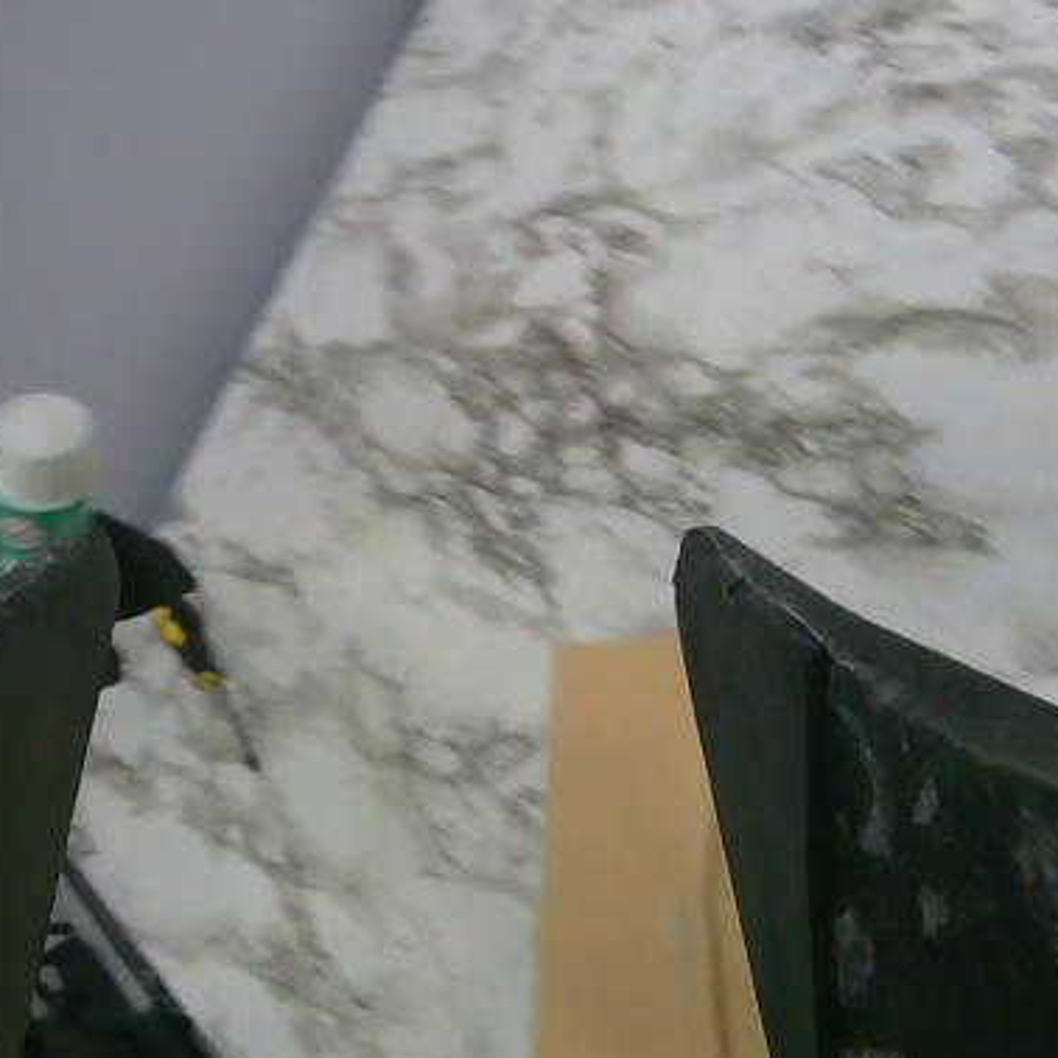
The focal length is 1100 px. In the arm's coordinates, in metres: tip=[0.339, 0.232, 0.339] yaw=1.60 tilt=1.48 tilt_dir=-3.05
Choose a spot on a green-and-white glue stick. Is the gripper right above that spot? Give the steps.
Green-and-white glue stick: pixel (40, 474)
Going straight down, the gripper lands at: (1047, 889)
Error right in the picture ≈ -0.078 m
Error up in the picture ≈ 0.037 m
Picture right, in the arm's axes = (cos(yaw), sin(yaw)) = (cos(1.60), sin(1.60)) = (-0.029, 1.000)
Picture up, in the arm's axes = (-sin(yaw), cos(yaw)) = (-1.000, -0.029)
Move = error right · picture right + error up · picture up = -0.078 · (-0.029, 1.000) + 0.037 · (-1.000, -0.029) = (-0.035, -0.079) m
Target = tip + move = (0.339, 0.232) + (-0.035, -0.079) = (0.304, 0.153) m
Length of the move = √((-0.035)² + (-0.079)²) = 0.086 m
Lined up (within 0.02 m)? 0.086 ≥ 0.02, so no
